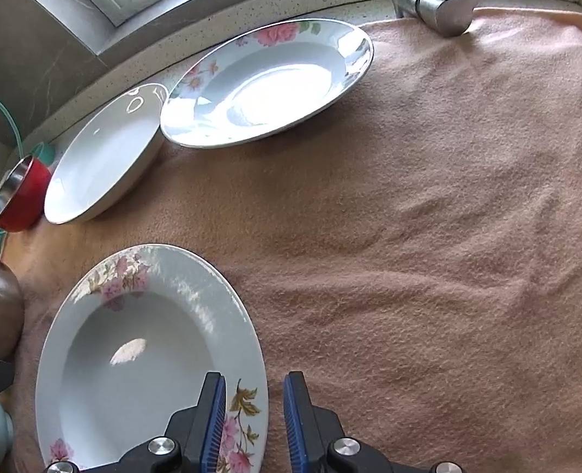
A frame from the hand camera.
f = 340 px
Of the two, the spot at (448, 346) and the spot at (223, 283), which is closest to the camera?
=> spot at (448, 346)
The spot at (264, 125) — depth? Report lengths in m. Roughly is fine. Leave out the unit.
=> 0.25
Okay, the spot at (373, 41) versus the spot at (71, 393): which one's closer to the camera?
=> spot at (71, 393)
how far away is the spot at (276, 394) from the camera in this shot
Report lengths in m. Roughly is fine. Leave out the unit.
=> 0.16
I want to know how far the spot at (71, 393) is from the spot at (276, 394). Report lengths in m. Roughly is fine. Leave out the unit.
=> 0.16
